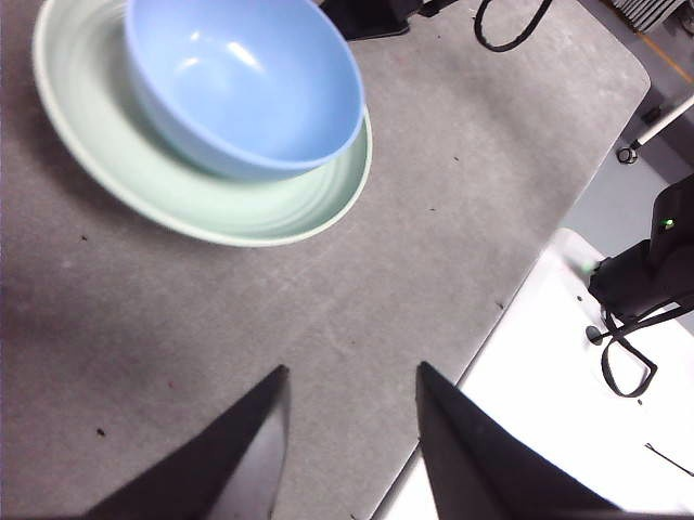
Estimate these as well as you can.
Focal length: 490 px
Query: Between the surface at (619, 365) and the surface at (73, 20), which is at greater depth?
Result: The surface at (619, 365).
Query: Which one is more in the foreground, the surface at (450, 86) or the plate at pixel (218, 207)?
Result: The plate at pixel (218, 207).
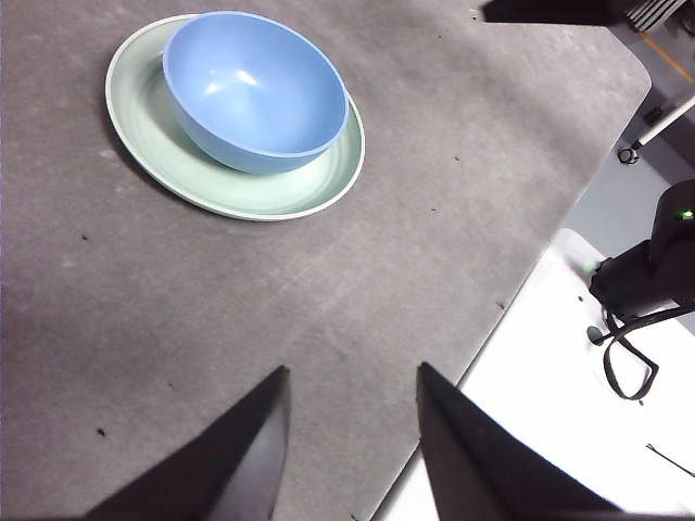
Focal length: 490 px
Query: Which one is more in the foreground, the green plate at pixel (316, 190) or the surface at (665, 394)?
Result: The green plate at pixel (316, 190).
